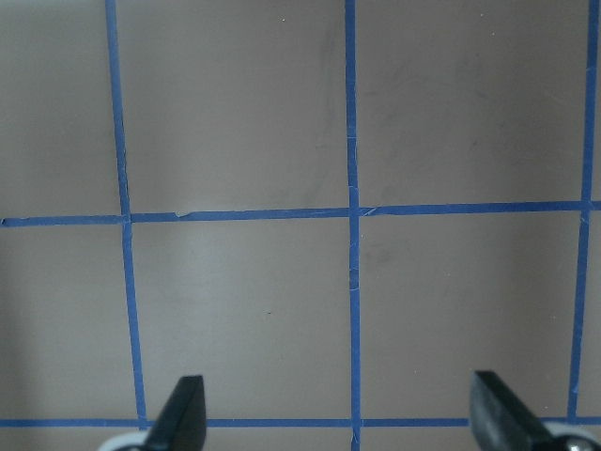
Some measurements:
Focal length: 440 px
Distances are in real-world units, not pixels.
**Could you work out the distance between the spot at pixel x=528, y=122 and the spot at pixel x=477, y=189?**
8.2 cm.

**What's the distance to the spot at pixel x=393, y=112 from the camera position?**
44.2 cm.

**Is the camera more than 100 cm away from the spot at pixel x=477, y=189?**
No.

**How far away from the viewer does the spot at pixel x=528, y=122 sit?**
43.7 cm.

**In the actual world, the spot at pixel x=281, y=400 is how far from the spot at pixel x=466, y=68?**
40.4 cm.

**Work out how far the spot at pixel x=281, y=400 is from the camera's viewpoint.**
49.2 cm.

